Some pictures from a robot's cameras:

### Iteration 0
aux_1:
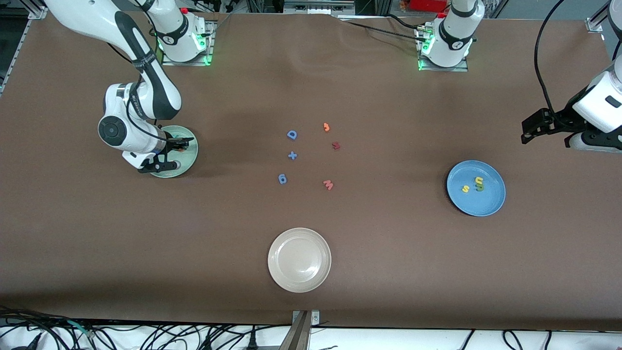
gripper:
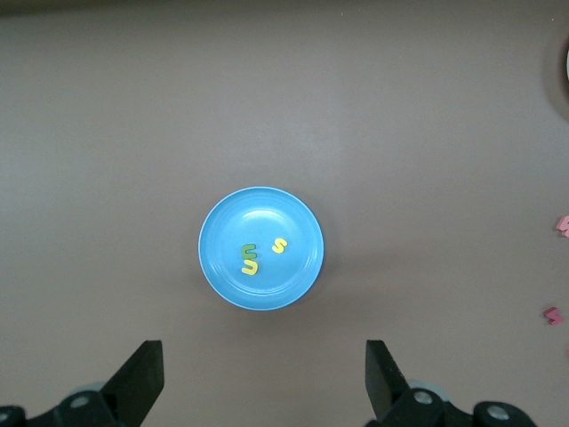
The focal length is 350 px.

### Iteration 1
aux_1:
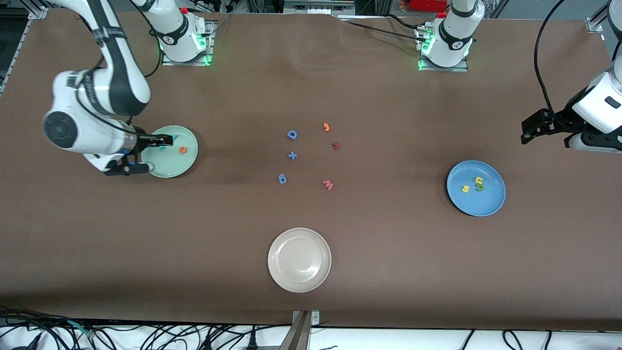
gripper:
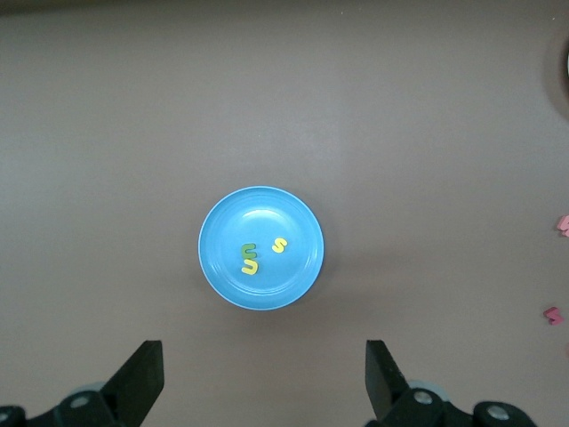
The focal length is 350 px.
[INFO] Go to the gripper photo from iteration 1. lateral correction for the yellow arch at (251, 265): 2 in to the left
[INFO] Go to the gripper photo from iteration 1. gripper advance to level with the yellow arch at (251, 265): 16 in
